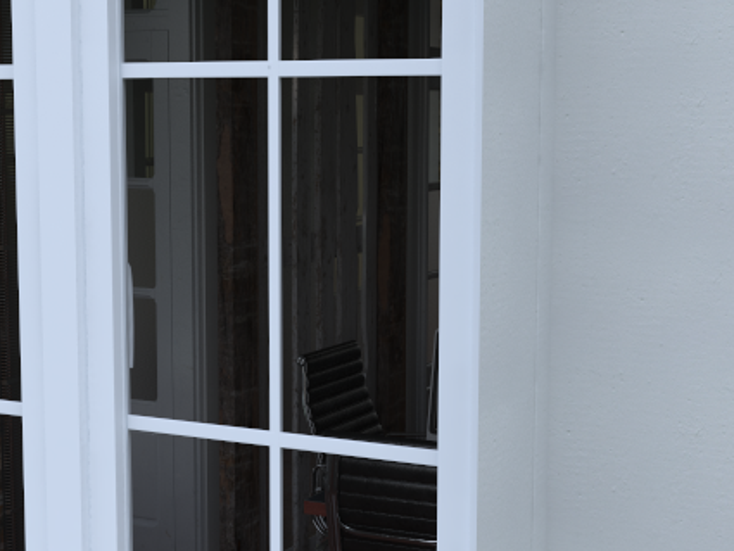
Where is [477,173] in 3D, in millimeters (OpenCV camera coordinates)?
(147, -136, 2051)

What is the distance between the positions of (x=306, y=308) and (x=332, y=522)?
1.92 m

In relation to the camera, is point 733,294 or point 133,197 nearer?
point 733,294

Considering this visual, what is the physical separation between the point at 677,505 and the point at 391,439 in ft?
6.50

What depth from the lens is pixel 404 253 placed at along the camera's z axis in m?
6.75

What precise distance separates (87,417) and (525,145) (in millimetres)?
843

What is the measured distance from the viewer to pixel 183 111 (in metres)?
5.80

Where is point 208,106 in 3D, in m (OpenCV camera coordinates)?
(-0.61, -0.64, 5.83)

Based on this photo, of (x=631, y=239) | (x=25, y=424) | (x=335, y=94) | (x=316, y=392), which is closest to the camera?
(x=631, y=239)

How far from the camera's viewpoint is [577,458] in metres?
2.17

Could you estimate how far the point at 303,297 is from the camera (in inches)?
237

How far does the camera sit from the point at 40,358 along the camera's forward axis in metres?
2.43

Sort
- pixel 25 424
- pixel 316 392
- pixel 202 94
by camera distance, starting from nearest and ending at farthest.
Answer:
1. pixel 25 424
2. pixel 316 392
3. pixel 202 94

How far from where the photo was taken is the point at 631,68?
2.08 m

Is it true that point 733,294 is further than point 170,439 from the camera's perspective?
No

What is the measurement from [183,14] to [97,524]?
3.62 metres

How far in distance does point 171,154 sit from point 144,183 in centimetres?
18

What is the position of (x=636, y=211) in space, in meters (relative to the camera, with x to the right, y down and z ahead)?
(0.37, -0.09, 2.10)

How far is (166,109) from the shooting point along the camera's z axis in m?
5.85

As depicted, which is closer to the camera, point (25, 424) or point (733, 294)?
point (733, 294)

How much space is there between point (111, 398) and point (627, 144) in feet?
2.91

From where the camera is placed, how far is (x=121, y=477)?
2399 mm

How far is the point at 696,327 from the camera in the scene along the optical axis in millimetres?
2075
